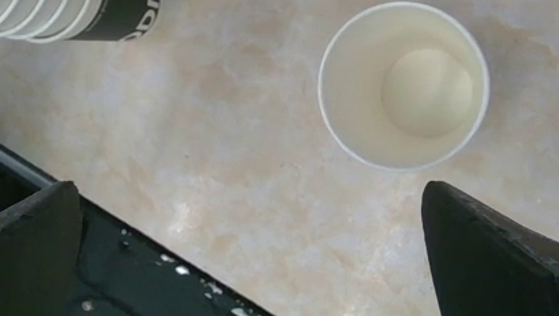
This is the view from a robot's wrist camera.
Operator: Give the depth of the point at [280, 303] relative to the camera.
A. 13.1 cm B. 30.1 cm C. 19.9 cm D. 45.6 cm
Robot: D
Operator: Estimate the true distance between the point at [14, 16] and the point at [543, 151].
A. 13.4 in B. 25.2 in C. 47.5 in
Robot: A
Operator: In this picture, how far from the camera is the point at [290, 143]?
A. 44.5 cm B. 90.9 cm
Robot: A
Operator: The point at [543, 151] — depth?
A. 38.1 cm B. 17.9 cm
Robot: A
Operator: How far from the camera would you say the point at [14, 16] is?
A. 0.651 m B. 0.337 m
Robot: B
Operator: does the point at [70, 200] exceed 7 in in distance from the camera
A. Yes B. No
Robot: B
